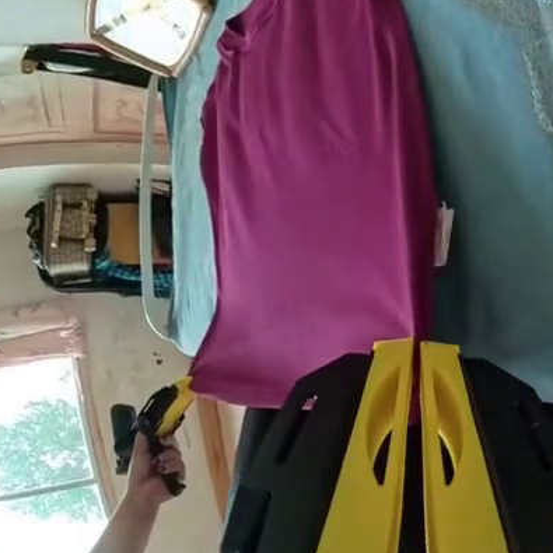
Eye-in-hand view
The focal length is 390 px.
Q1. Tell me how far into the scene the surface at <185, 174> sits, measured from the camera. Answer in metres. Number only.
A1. 1.13

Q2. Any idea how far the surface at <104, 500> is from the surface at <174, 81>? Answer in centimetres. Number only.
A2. 346

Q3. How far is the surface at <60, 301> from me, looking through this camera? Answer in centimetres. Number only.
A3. 315

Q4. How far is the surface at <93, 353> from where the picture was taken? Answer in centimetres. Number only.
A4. 323

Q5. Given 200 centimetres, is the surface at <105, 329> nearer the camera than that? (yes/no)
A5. no

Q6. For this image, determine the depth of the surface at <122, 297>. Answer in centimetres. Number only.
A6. 337

